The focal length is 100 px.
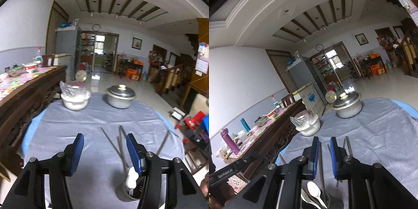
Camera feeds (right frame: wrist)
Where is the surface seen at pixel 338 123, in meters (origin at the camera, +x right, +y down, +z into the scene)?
(0.161, 0.123, 0.612)

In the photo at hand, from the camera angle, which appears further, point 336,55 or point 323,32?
point 336,55

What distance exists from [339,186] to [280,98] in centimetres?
241.3

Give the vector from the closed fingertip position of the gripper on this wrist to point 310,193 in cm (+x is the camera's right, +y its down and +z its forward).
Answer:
(-2.8, 16.3, 4.0)

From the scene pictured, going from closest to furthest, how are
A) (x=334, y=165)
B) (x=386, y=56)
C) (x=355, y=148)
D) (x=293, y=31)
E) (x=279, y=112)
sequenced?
(x=334, y=165) → (x=355, y=148) → (x=279, y=112) → (x=293, y=31) → (x=386, y=56)

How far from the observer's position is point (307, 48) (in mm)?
4367

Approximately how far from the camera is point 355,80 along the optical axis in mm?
4429

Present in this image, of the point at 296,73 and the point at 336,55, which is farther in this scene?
the point at 336,55

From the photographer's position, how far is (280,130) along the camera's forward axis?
738 mm

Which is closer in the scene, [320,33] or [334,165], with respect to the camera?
[334,165]

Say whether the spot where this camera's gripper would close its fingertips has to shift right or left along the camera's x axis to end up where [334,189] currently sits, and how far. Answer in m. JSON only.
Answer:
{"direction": "right", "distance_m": 0.049}

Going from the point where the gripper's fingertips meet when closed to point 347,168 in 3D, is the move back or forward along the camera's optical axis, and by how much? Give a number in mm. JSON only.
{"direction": "back", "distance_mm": 61}

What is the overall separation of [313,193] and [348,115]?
1.655ft

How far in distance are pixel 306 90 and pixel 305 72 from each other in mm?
1001

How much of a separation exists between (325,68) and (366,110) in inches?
178.14

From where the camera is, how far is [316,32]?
337.9cm

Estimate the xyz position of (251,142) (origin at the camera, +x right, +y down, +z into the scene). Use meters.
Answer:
(-0.438, 0.246, 0.549)

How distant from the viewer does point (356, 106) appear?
569 millimetres

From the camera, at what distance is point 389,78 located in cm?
242.7

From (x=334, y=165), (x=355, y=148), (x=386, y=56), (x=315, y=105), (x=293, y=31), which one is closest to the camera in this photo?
(x=334, y=165)

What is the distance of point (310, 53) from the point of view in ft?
14.596

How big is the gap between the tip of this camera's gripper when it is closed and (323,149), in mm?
386

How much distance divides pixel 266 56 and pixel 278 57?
62.1 centimetres

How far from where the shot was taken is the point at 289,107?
3.114 ft

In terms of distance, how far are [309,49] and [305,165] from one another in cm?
511.9

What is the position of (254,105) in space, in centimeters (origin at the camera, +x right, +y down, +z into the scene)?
(-114.2, -0.5, 165.6)

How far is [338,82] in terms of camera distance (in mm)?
4607
